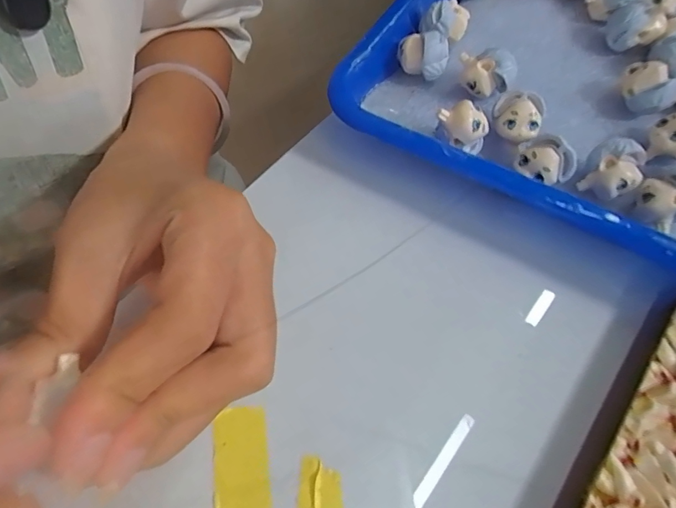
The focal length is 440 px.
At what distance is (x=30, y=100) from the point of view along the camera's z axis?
189 mm

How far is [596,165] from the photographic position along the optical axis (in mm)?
202

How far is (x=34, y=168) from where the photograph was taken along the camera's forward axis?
20.6 centimetres

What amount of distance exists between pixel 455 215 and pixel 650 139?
11.1 cm

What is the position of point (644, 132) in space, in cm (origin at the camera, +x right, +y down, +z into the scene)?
(16.0, -6.3, 23.2)

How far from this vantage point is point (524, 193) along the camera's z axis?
7.64 inches

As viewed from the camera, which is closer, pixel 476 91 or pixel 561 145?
pixel 561 145

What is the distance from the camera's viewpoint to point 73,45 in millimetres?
193

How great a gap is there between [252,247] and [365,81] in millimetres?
132

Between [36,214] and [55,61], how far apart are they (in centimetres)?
7.4

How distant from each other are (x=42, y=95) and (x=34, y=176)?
0.039m

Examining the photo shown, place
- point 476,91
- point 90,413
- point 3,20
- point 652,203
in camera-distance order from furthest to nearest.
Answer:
point 476,91 → point 652,203 → point 3,20 → point 90,413

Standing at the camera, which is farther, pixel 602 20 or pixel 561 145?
pixel 602 20

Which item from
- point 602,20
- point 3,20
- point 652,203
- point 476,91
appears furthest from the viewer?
point 602,20

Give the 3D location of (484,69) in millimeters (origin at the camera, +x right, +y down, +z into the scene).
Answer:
(74, -93, 223)

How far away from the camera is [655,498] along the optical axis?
148 mm

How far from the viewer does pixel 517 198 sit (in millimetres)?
196

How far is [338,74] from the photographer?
222mm

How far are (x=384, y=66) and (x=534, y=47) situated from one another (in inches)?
3.93

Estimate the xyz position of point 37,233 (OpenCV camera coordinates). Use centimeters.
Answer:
(-14.9, -1.0, 22.1)

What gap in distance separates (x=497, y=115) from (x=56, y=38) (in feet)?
0.661

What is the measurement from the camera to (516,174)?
0.630ft

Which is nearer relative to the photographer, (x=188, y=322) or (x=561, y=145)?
(x=188, y=322)
